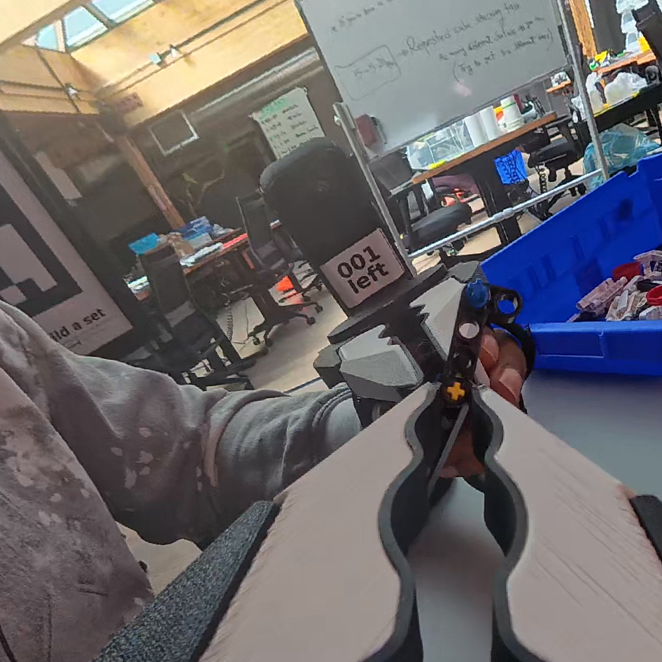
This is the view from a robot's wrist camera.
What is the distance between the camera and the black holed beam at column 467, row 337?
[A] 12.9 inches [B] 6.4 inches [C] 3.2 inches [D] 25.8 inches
B
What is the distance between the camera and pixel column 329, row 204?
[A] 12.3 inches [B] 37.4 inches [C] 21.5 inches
A
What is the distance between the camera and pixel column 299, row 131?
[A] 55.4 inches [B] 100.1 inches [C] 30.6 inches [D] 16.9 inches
B
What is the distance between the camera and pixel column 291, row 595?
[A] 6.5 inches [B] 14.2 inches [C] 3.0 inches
C
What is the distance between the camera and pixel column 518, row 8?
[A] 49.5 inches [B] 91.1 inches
B
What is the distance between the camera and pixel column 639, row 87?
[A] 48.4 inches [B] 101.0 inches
B
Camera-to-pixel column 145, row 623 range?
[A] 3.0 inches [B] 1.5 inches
A
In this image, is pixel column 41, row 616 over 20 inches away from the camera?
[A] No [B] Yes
A
